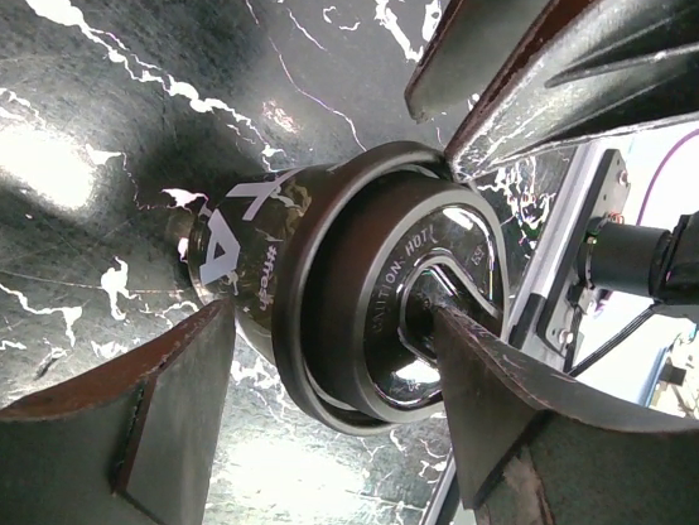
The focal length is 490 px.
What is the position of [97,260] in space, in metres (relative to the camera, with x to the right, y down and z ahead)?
(-0.092, -0.001, 0.178)

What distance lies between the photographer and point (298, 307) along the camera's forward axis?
0.410 feet

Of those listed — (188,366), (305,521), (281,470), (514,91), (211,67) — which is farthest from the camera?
(305,521)

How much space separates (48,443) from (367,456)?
0.918 ft

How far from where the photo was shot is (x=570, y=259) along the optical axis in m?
0.443

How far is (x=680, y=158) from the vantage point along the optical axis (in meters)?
0.628

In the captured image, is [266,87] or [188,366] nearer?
[188,366]

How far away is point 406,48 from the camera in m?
0.267

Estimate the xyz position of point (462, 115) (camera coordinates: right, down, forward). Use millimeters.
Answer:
(72, -94, 312)

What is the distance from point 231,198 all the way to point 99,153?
4.9 centimetres

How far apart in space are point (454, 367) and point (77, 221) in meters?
0.137

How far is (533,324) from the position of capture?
430 mm

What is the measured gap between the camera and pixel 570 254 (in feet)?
1.459

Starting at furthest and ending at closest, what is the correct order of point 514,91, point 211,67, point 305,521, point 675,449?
point 305,521, point 211,67, point 514,91, point 675,449

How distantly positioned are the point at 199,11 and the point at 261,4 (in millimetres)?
29

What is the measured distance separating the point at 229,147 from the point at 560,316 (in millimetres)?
351

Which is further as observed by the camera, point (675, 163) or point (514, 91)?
point (675, 163)

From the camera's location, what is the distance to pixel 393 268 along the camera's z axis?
130 mm

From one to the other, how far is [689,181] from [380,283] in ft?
2.360

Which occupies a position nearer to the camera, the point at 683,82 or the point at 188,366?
the point at 188,366

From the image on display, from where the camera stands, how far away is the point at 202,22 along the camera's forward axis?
0.188 meters

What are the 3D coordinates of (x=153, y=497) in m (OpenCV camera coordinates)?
(-0.033, 0.040, 0.083)

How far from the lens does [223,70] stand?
0.197 metres
